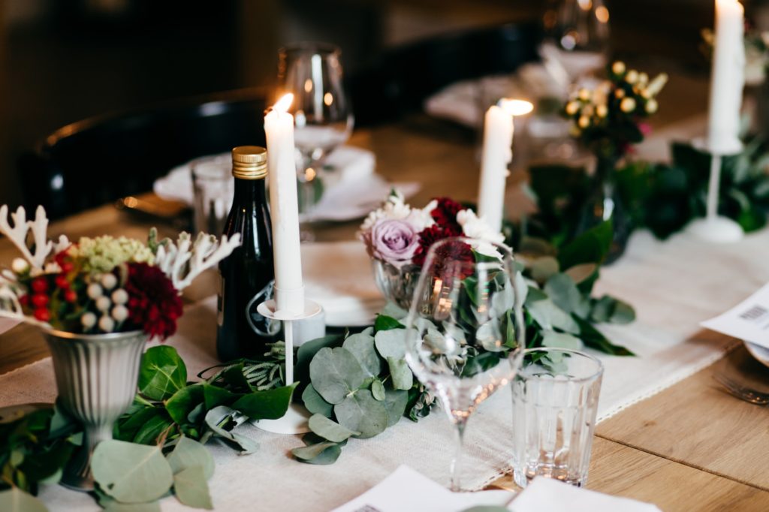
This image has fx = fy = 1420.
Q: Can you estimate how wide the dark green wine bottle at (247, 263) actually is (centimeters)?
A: For the dark green wine bottle at (247, 263), the width is 5 centimeters.
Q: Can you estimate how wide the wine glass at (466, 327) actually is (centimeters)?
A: For the wine glass at (466, 327), the width is 10 centimeters.
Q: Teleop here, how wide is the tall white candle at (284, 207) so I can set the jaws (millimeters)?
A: The real width of the tall white candle at (284, 207) is roughly 24 millimeters.
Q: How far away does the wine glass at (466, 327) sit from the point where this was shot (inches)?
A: The range from the camera to the wine glass at (466, 327) is 48 inches.
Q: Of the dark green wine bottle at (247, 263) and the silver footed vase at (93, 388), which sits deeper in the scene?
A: Of the dark green wine bottle at (247, 263) and the silver footed vase at (93, 388), the one farther from the camera is the dark green wine bottle.
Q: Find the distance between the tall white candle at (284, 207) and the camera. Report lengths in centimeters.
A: Seen from the camera, the tall white candle at (284, 207) lies at a depth of 131 centimeters.
